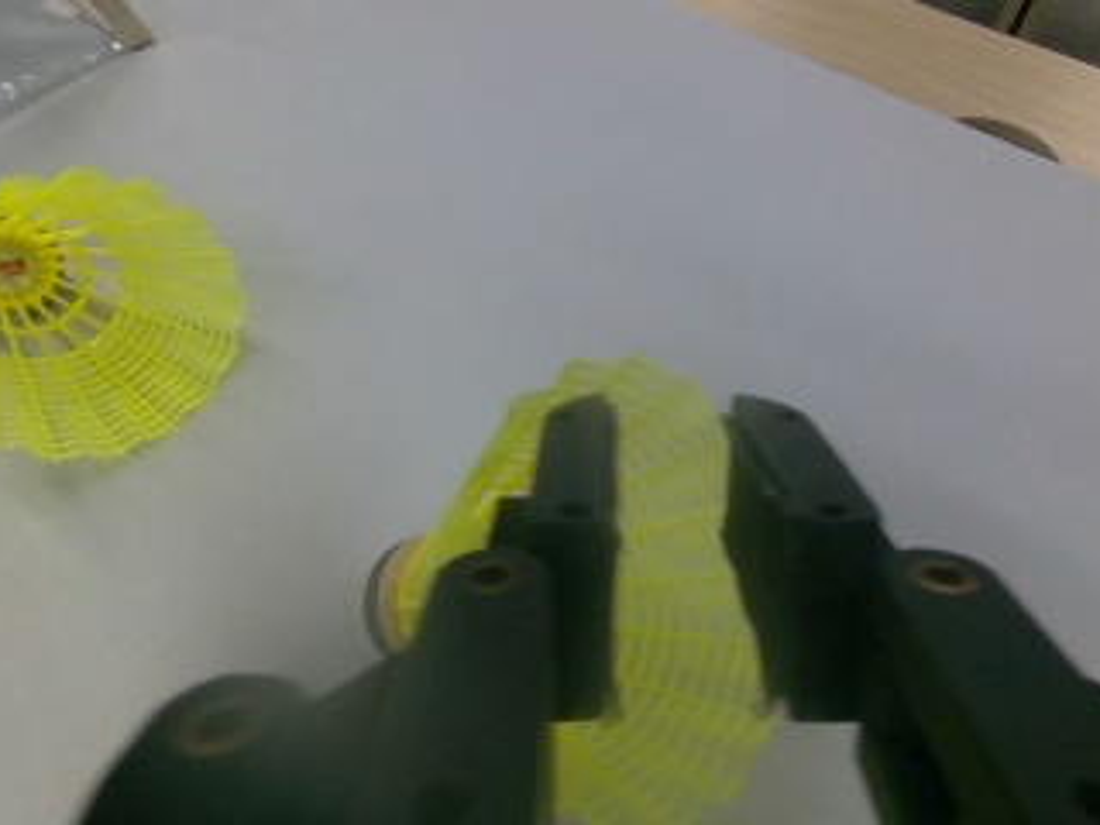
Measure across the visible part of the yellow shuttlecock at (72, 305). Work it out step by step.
True size ≈ 6.3 cm
Edge pixels: (72, 170), (72, 455)
Size in the image = 455 - 170 = 285 px
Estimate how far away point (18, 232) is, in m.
0.19
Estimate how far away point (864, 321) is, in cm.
20.7
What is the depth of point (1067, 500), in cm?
18.0
